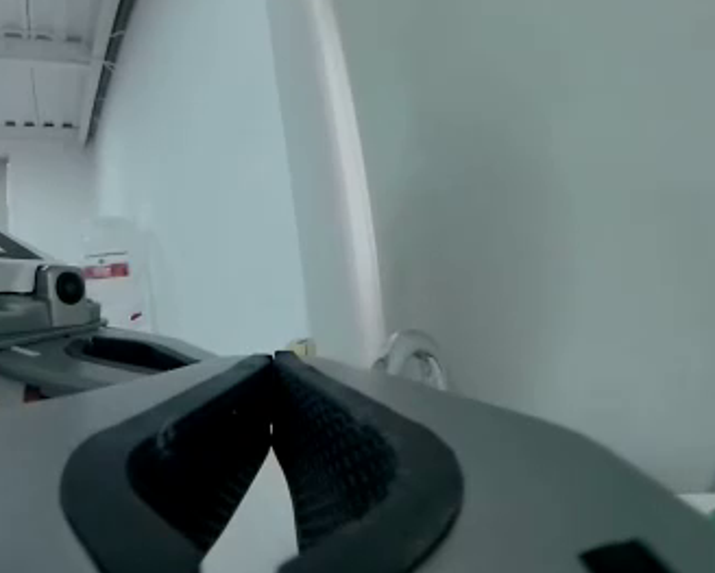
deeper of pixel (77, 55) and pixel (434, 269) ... pixel (77, 55)
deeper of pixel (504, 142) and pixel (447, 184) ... pixel (447, 184)
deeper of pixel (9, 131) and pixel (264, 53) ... pixel (9, 131)
